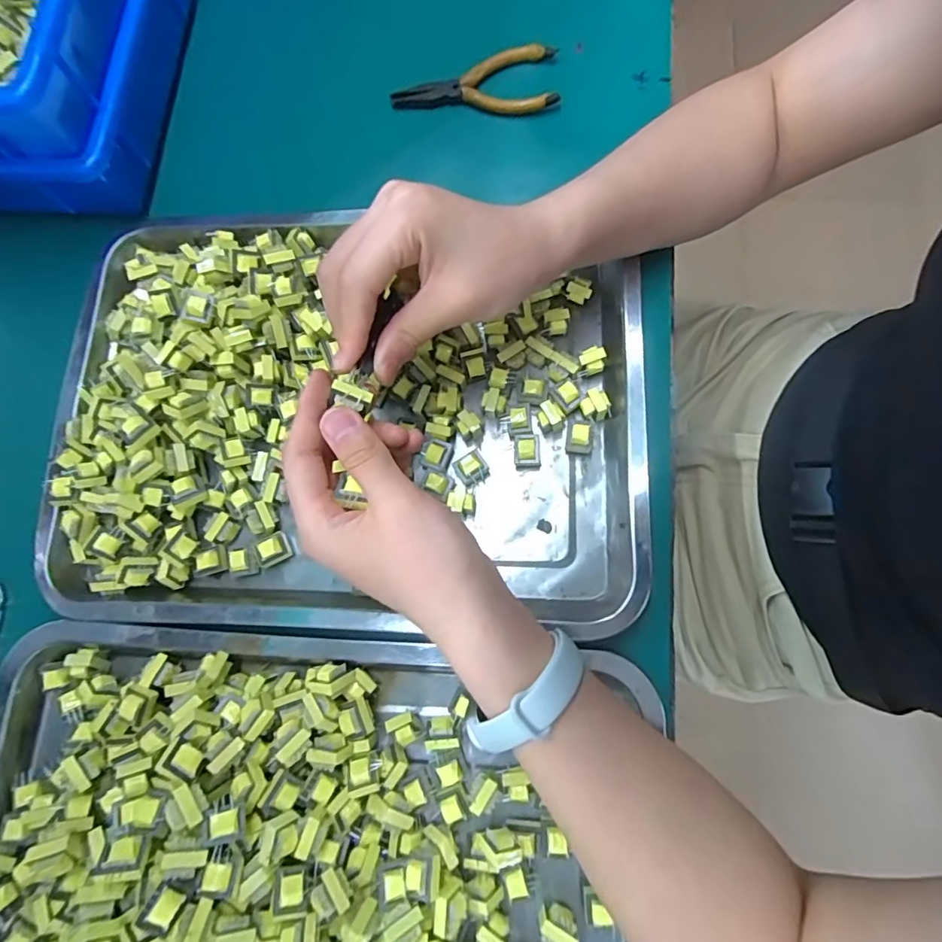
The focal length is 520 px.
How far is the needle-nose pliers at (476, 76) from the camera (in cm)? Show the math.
Opposite edges: (389, 97), (555, 55)
Actual size parallel to the image plane: about 13.3 cm
Size in pixels = sqrt((555 - 389)^2 + (97 - 55)^2) = 171 px
Depth = focal length * actual size / size in pixels = 520 * 13.3 / 171 = 40.4 cm
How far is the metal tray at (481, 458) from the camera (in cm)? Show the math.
Opposite edges: (55, 423), (648, 423)
Actual size parallel to the image plane: about 38.8 cm
Size in pixels = 648 - 55 = 593 px
Depth = focal length * actual size / size in pixels = 520 * 38.8 / 593 = 34.0 cm
